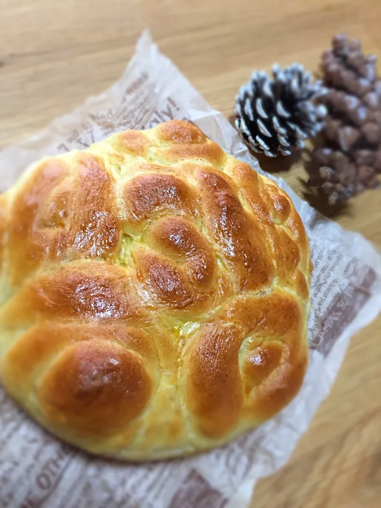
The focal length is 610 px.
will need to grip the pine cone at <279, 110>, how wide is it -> 56mm
